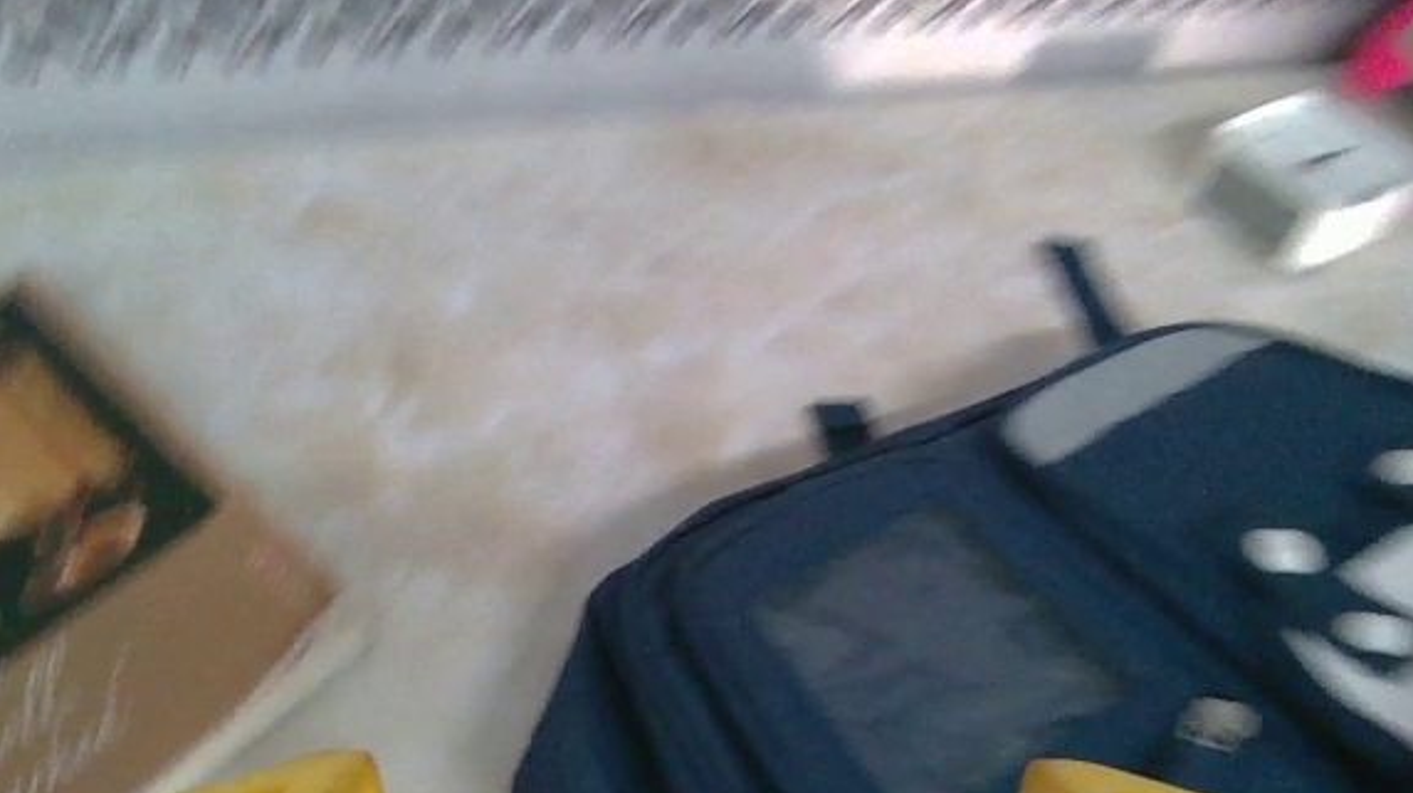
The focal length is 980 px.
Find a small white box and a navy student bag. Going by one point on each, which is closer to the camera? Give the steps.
Small white box: at (1315, 176), depth ~ 50.9 cm
Navy student bag: at (1031, 668), depth ~ 28.0 cm
Depths: 28.0 < 50.9
Answer: navy student bag
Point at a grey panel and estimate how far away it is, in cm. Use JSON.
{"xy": [932, 668], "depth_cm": 27.8}
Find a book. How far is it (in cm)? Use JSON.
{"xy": [67, 569], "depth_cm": 30.4}
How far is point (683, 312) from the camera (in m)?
0.434
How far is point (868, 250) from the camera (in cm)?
47.6
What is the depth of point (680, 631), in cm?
27.6
